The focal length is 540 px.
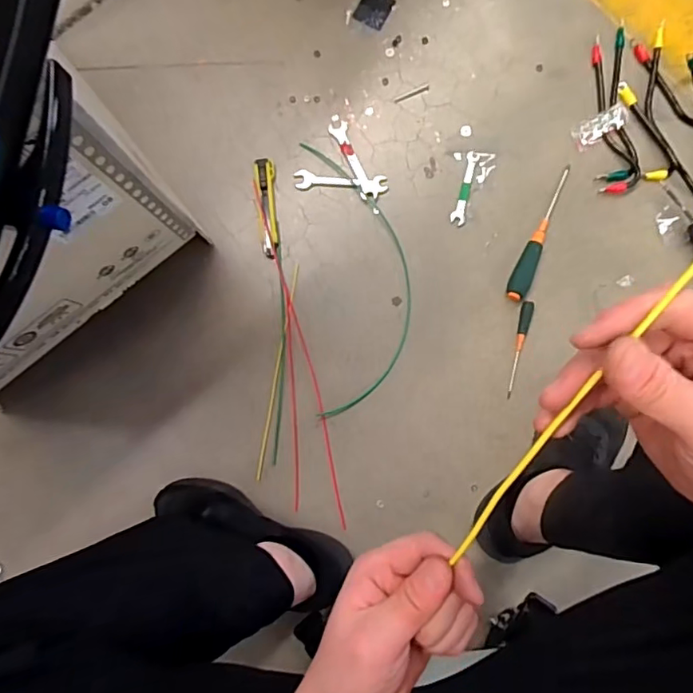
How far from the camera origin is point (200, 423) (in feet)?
2.773

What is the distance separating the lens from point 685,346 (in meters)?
0.259

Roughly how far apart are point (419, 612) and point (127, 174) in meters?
0.494

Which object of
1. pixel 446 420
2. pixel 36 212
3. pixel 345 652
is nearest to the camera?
pixel 345 652

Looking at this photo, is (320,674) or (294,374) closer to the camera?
(320,674)

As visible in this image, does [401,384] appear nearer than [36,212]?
No

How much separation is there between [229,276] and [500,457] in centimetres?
49.8

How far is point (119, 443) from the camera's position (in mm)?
858

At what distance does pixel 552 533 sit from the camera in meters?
0.649

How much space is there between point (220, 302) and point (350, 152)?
1.043 ft

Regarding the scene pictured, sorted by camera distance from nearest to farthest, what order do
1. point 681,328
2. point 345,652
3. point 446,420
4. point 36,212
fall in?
1. point 681,328
2. point 345,652
3. point 36,212
4. point 446,420

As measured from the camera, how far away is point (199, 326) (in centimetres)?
84.5

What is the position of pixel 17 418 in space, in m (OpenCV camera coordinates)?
(-0.518, 0.114, 0.843)

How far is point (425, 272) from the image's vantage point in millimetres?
831

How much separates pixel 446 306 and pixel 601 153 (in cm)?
34.0

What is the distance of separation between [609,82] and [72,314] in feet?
2.875

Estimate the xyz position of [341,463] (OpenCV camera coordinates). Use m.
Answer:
(-0.008, 0.179, 0.819)

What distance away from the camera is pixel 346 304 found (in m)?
0.844

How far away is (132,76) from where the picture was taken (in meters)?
0.878

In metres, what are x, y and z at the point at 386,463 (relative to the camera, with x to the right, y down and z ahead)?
(0.060, 0.178, 0.815)

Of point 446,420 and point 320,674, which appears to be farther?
point 446,420

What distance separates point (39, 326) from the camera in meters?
0.688

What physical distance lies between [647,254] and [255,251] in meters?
0.594
